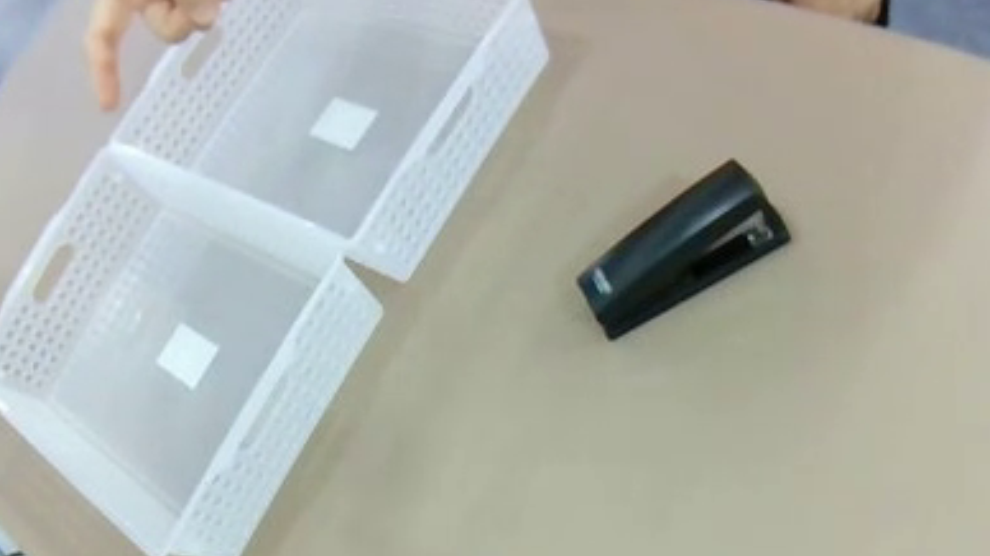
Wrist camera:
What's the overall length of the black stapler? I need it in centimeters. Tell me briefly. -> Roughly 10.8 centimeters at its longest.
